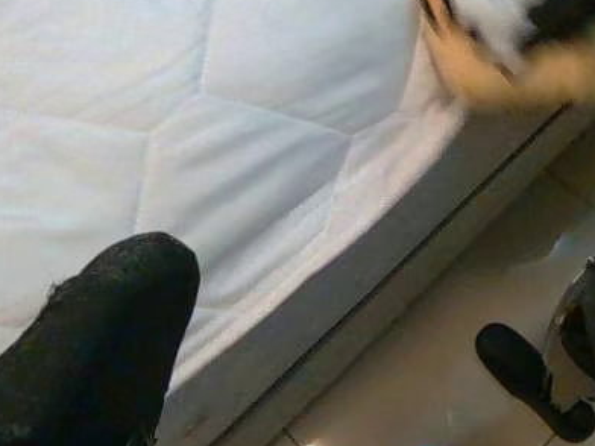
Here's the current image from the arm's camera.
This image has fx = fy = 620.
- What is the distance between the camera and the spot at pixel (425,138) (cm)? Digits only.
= 37.8
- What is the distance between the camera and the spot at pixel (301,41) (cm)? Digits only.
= 33.2
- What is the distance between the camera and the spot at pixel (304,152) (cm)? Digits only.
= 34.1
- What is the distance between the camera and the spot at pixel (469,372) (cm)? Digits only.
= 81.2
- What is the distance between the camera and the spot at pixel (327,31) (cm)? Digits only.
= 33.4
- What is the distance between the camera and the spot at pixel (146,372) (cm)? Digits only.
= 8.2
